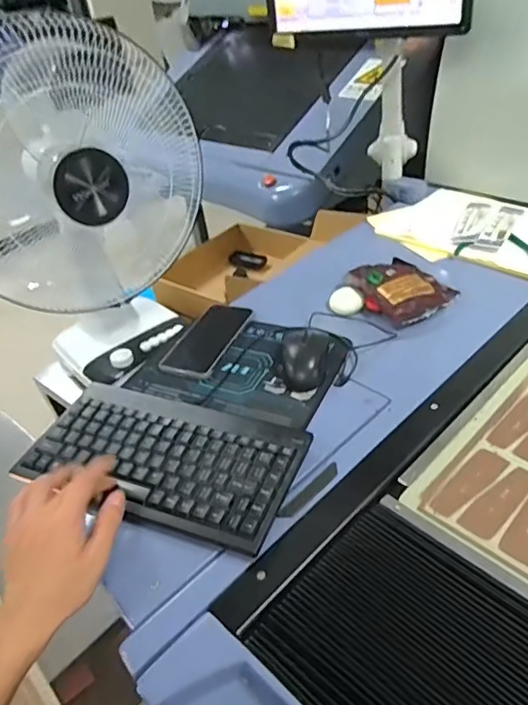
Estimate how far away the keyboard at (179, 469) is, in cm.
56.9
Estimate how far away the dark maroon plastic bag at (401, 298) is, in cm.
83.5
